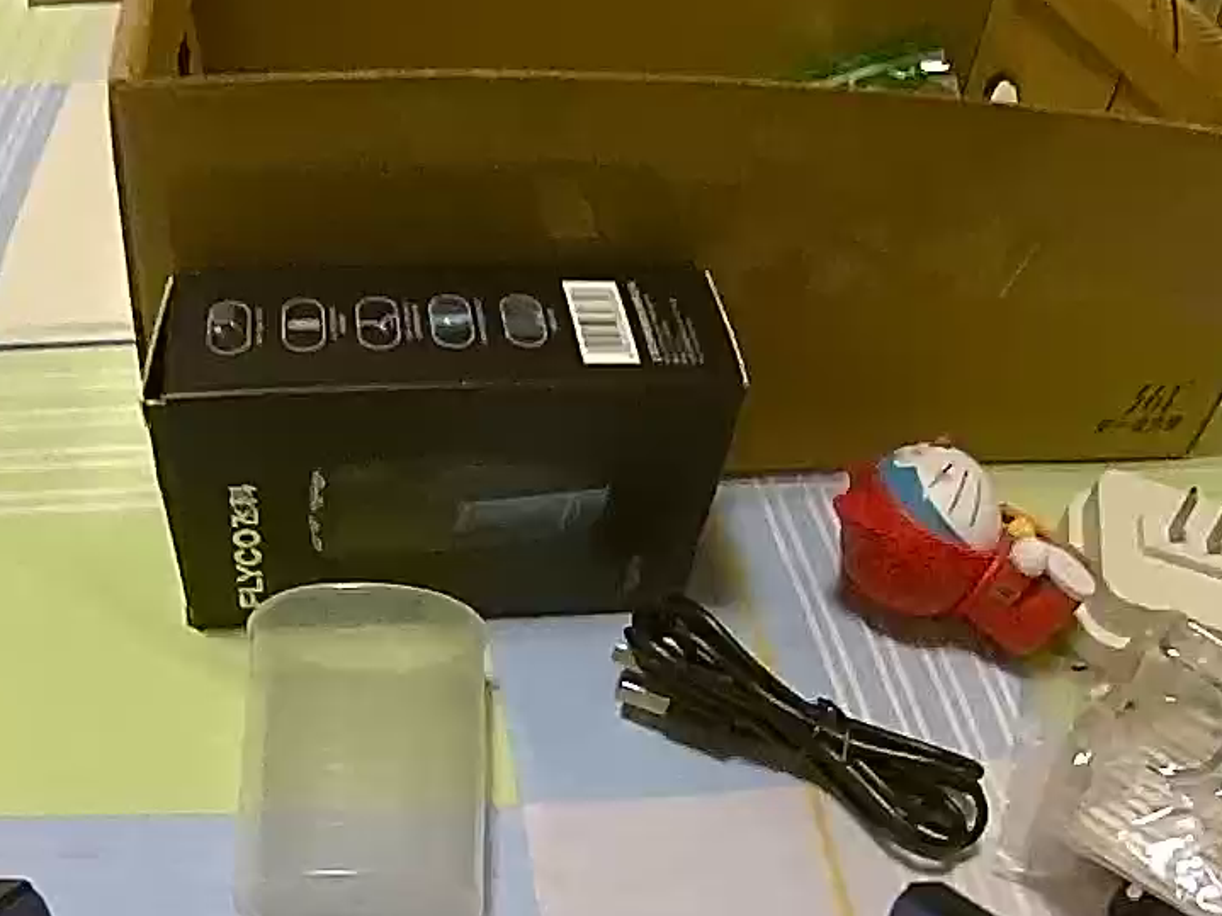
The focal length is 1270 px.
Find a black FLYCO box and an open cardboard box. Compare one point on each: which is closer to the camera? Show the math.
Black FLYCO box: at (446, 454), depth ~ 27.4 cm
Open cardboard box: at (961, 274), depth ~ 30.7 cm
Depths: 27.4 < 30.7
Answer: black FLYCO box
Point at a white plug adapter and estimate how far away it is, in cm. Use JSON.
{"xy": [1178, 565], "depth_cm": 31.3}
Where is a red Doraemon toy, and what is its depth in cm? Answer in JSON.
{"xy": [947, 546], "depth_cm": 30.0}
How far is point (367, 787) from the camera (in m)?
0.281
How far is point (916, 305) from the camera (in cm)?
31.4
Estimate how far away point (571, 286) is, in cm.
28.3
